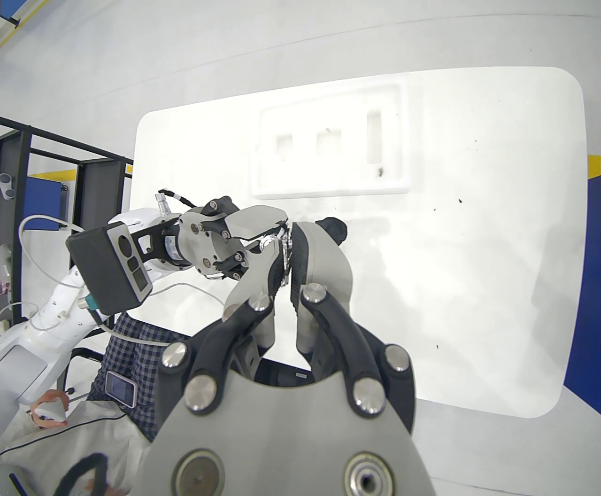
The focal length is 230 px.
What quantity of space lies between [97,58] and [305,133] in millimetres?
2460

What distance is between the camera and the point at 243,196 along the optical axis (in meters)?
0.519

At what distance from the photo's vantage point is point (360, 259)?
0.436m

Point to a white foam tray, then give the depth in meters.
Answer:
(329, 188), 0.421 meters

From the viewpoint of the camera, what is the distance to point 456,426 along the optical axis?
0.872 metres

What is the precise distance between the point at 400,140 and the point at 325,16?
119.3 centimetres

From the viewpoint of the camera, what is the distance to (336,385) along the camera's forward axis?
61 millimetres

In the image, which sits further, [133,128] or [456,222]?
[133,128]

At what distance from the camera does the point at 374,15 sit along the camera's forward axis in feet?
3.248

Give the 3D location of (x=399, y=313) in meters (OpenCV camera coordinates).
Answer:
(0.194, 0.133, 0.412)

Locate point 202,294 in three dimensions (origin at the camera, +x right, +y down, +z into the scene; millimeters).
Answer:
(-229, 131, 553)

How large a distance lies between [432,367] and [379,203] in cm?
31.5

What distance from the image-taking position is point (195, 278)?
1.838 feet

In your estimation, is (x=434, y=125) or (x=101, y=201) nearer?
(x=434, y=125)

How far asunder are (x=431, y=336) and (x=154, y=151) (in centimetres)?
79.5

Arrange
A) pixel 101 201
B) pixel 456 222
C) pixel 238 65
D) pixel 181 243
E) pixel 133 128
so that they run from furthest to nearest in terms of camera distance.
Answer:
pixel 133 128, pixel 238 65, pixel 101 201, pixel 456 222, pixel 181 243

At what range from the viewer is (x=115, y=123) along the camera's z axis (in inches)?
61.12

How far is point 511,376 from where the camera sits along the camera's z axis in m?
0.350
